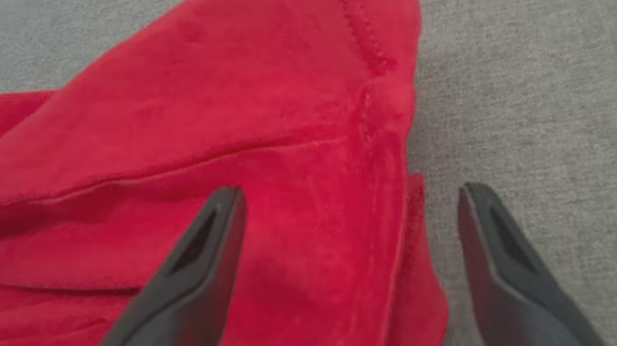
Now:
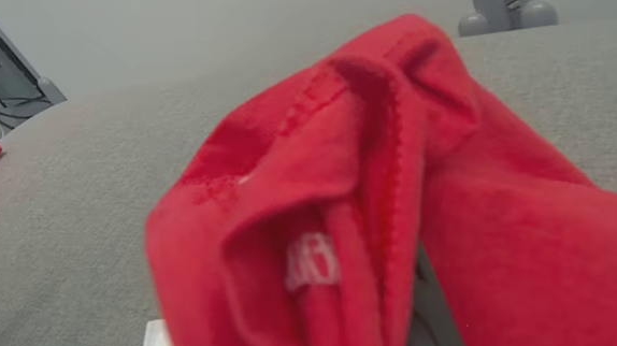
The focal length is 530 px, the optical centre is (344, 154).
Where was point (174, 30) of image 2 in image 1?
out of view
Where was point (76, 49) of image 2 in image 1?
out of view
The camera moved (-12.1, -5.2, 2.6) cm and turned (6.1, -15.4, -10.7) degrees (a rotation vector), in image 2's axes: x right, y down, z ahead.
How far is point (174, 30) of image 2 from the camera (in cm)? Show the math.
Match in image 1: out of view, so can't triangulate
Depth ~ 89.1 cm
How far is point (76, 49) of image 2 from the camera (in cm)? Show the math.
Match in image 1: out of view, so can't triangulate
Depth ~ 103.2 cm
